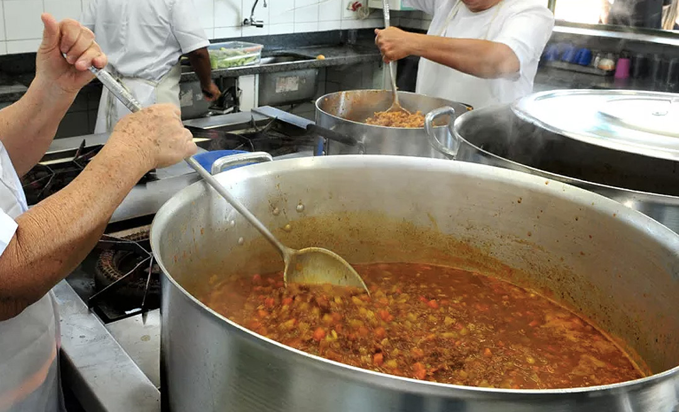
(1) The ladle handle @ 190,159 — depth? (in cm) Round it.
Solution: It's about 145 centimeters away.
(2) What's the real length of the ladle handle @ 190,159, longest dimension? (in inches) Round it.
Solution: close to 16 inches
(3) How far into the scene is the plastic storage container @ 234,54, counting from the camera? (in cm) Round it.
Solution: Looks like 383 centimeters.
